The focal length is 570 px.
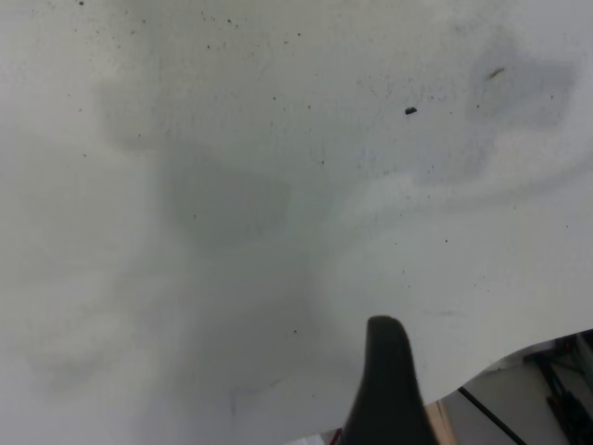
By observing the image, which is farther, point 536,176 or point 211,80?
point 536,176

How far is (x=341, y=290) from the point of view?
24.0 cm

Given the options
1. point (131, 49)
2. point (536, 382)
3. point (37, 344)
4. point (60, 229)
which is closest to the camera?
point (131, 49)

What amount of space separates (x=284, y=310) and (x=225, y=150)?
79 millimetres

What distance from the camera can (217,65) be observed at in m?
0.182

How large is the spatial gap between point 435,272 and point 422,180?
4.6cm

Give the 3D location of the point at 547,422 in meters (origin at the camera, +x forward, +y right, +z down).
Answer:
(1.215, 0.518, 0.410)

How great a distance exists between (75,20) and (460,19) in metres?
0.118

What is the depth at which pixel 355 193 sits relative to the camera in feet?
0.698

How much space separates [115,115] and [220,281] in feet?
0.257

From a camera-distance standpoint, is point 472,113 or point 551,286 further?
point 551,286

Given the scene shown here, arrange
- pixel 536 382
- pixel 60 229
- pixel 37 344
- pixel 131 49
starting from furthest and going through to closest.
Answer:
pixel 536 382 → pixel 37 344 → pixel 60 229 → pixel 131 49

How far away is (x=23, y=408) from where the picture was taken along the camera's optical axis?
0.264 m

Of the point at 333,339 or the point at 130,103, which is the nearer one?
the point at 130,103

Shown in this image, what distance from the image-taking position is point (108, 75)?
18.1 centimetres

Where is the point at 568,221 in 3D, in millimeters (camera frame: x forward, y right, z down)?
(229, 106, -3)

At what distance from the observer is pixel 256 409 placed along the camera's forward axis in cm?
27.9

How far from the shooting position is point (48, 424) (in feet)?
0.889

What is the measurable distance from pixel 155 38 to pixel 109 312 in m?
0.116

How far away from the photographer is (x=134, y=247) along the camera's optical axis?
8.59 inches

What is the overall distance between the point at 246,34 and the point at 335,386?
0.170 meters

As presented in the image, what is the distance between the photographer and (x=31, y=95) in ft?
0.598

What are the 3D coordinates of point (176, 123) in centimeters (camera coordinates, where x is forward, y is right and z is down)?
(19.1, -4.2, -3.6)
